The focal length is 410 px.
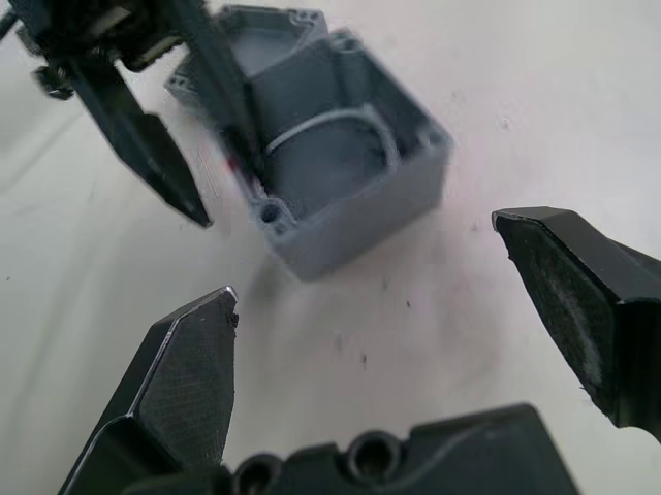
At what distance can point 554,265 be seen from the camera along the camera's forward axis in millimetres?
77

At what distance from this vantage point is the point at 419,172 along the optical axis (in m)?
0.135

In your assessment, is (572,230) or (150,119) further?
(150,119)

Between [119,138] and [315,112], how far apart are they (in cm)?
8.1

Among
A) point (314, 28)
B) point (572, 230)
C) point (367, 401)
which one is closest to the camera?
point (572, 230)

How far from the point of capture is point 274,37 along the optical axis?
0.218m

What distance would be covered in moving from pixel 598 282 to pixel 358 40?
0.127 meters

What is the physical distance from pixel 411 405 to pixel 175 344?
87mm

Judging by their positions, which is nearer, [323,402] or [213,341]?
[213,341]

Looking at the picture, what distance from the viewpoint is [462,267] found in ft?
0.501

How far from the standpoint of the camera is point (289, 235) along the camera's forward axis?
12.6 cm

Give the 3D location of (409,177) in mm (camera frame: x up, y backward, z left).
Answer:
(22, -134, -26)

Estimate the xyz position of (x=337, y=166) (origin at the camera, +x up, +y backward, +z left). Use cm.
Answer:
(3.3, -17.1, -0.2)

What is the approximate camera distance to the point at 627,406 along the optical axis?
6.5 centimetres

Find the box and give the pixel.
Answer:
(341, 196)

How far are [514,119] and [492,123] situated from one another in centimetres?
1.1

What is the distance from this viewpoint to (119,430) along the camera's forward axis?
0.203 ft

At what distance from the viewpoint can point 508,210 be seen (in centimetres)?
10.0
